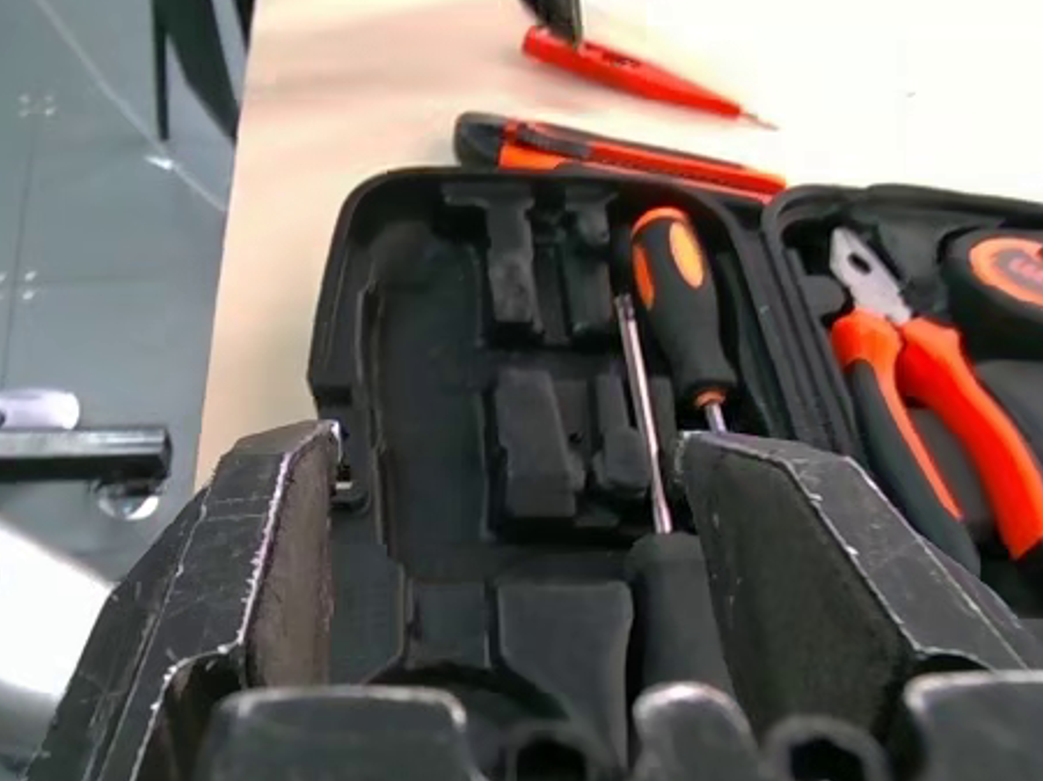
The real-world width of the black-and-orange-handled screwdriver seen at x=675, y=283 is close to 2.2 centimetres.
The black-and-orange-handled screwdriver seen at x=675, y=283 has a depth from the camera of 30.0 centimetres.
